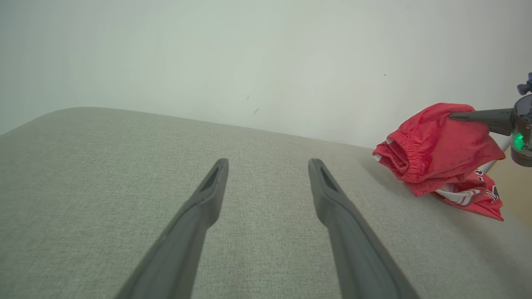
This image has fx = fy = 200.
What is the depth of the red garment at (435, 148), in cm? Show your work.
Physical size ≈ 13.3 cm
Opposite edges: (415, 114), (455, 182)
Size in pixels = sqrt((455 - 415)^2 + (182 - 114)^2) = 79 px
Distance from the camera = focal length * physical size / size in pixels = 200 * 13.3 / 79 = 33.7 cm
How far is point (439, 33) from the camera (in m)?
0.57
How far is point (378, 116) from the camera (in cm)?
67.9
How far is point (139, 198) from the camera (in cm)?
22.6
